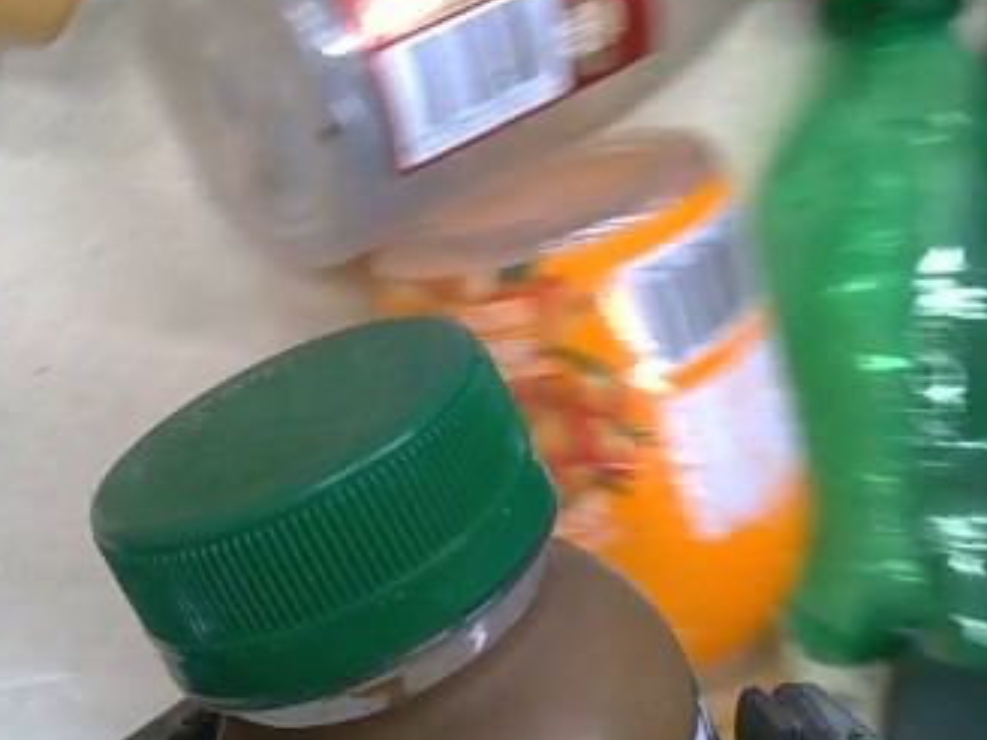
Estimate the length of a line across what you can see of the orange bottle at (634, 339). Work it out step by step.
Real size ≈ 8.4 cm
Edges: (504, 178), (802, 548)
Size in pixels = √((802 - 504)² + (548 - 178)²) = 475 px
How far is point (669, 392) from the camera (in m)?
0.207
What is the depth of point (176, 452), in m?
0.116
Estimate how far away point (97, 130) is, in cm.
21.2
